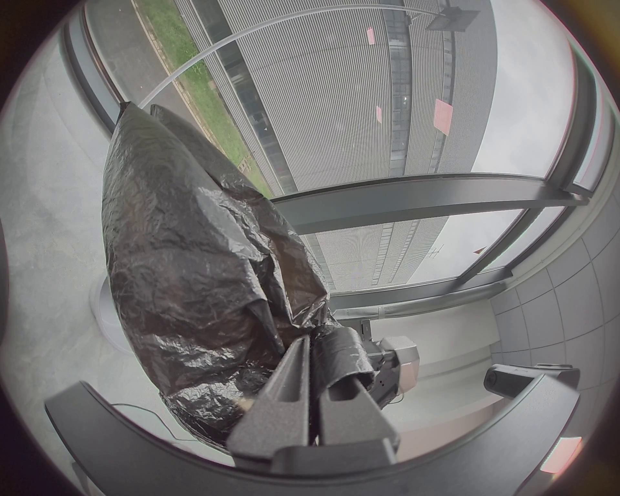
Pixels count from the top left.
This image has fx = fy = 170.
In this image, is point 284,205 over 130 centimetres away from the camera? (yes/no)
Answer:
No
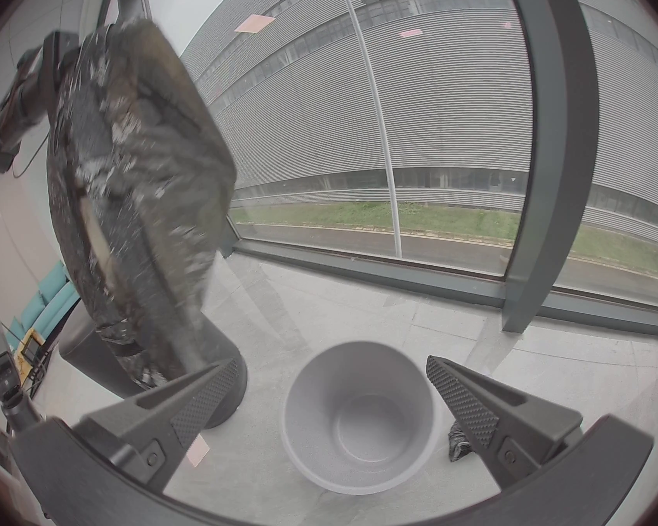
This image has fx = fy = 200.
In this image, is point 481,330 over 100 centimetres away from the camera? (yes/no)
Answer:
No
